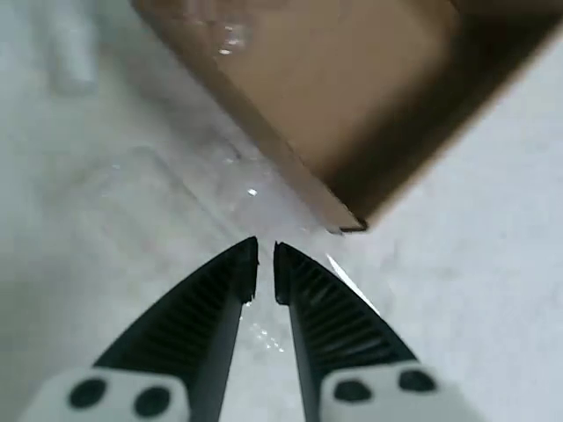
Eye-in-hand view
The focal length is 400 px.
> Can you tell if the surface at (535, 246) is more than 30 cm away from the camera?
No
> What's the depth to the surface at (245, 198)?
21 cm
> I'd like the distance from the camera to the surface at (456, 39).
25 cm
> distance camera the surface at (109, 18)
22 cm
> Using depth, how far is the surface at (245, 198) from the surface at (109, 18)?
12 cm
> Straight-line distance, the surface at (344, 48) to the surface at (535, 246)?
17 cm
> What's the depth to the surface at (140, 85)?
21 cm
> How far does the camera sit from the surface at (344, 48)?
24 cm
